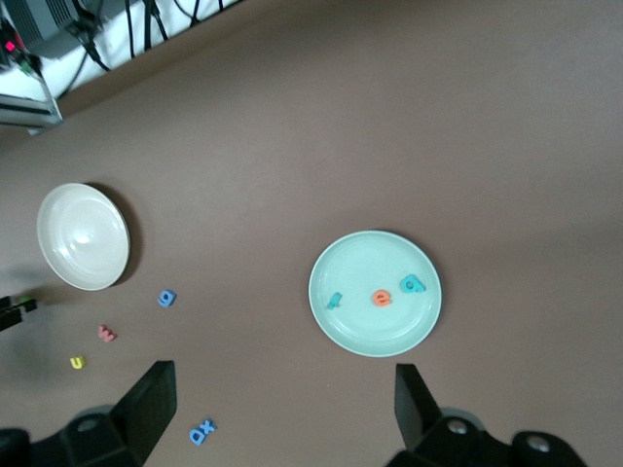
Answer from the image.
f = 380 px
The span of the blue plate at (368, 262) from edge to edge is 19.9 cm.
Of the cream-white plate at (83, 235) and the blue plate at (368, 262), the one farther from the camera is the cream-white plate.
